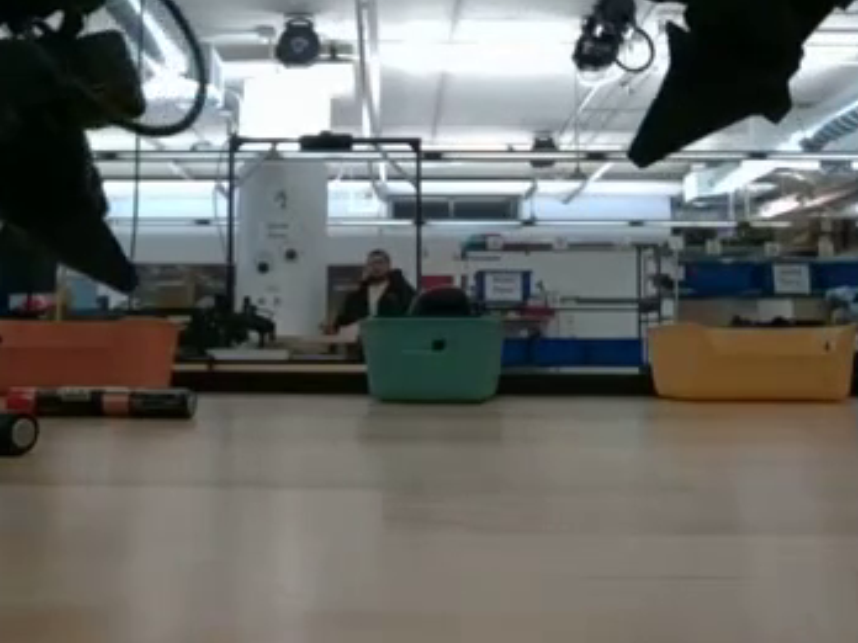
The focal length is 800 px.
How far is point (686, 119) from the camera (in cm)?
45.4
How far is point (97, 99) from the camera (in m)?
0.45
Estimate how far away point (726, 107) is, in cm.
44.5
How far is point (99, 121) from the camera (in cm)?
46.8
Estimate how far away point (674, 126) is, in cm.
45.9
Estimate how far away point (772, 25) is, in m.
0.39
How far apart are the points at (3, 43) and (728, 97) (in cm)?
36.3
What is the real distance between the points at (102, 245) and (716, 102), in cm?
33.8
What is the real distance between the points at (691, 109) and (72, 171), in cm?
33.7
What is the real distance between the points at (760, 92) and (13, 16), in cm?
46.1
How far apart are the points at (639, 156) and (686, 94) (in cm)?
4.2
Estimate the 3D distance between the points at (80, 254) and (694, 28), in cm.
34.7
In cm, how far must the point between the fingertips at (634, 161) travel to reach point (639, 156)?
0.7
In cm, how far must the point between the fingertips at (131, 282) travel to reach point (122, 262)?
1.2
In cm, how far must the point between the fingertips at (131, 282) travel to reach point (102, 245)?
2.5
